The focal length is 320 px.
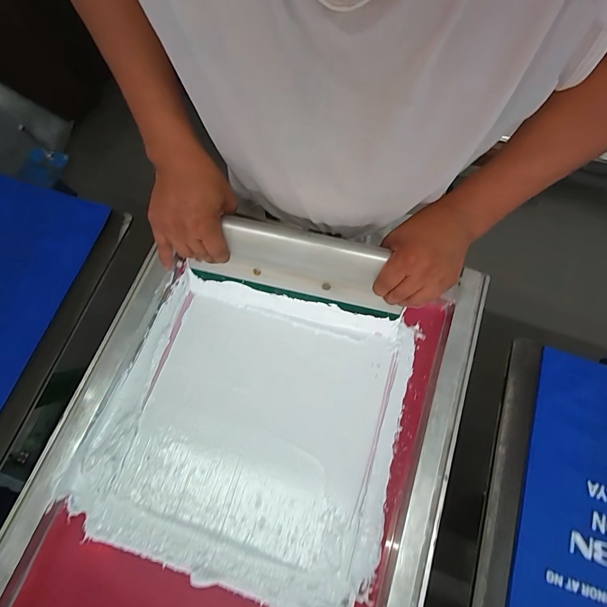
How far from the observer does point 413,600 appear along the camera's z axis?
0.351 m

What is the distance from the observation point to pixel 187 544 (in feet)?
1.249

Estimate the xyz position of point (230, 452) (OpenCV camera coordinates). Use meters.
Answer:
(-0.095, 0.193, 0.414)

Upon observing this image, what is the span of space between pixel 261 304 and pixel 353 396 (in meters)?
0.185

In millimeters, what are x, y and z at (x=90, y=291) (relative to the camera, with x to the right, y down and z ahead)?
(-319, -18, 478)

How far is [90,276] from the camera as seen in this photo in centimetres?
48.1

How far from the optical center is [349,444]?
420mm

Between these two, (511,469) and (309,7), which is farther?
(511,469)

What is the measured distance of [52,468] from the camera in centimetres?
38.2

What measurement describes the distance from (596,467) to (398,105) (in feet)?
1.643

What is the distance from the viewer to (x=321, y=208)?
339 mm

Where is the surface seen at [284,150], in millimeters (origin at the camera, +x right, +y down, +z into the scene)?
(-16, -126, 264)

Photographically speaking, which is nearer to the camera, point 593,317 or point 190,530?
point 190,530

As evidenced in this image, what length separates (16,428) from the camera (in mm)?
413

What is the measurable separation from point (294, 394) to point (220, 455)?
12.1cm

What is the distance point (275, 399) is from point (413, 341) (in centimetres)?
21.2

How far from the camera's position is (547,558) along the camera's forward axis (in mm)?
382

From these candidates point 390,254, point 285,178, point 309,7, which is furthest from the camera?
point 390,254

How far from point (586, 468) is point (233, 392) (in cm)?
46.7

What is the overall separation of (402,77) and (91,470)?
1.661ft

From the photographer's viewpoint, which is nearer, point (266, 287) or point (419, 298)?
point (419, 298)

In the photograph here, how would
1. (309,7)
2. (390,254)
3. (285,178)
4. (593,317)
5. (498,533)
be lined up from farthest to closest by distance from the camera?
(593,317) → (498,533) → (390,254) → (285,178) → (309,7)

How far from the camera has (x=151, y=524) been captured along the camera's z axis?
0.387 metres
